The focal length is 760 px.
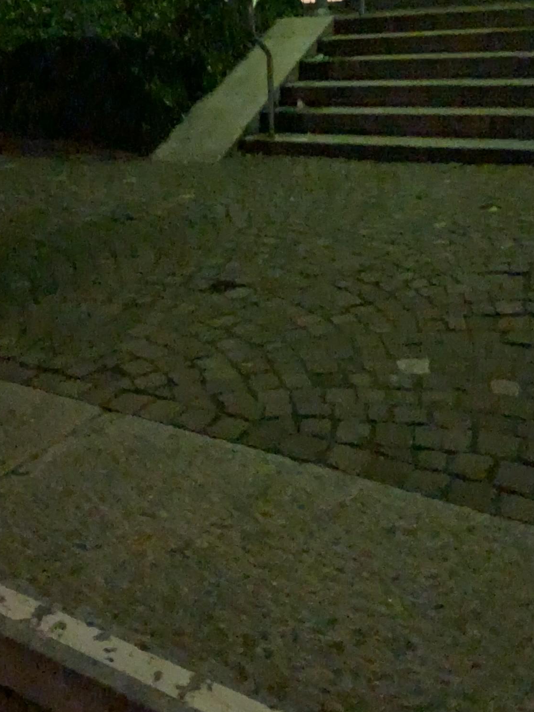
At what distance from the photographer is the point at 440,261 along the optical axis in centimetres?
288

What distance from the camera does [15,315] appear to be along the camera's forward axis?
2635mm

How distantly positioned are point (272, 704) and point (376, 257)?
6.85 feet

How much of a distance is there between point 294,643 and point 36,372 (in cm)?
127

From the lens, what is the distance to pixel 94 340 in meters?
2.39

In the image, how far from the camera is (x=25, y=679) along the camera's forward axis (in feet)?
4.26

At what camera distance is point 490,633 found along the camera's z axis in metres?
1.21

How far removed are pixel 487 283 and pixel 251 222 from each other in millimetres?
1302

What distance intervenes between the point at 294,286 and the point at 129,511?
1.36m

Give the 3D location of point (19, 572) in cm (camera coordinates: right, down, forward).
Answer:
(-45, 39, 142)

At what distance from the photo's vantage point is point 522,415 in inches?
72.7

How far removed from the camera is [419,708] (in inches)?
43.0

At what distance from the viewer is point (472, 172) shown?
14.3ft

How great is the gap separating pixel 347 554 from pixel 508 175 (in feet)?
11.0

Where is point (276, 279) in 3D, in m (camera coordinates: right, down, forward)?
(0.03, -0.29, 2.81)

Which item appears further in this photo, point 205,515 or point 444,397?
point 444,397

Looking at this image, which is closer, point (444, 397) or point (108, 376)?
point (444, 397)

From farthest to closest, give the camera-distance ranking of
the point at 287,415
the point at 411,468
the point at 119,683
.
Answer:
the point at 287,415
the point at 411,468
the point at 119,683

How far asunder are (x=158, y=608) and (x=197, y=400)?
0.74m

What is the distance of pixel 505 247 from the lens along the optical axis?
298 centimetres

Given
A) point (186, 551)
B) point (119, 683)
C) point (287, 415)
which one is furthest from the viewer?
point (287, 415)

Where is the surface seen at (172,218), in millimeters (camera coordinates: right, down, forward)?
(-465, -677, 3702)

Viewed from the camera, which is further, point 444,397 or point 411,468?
point 444,397
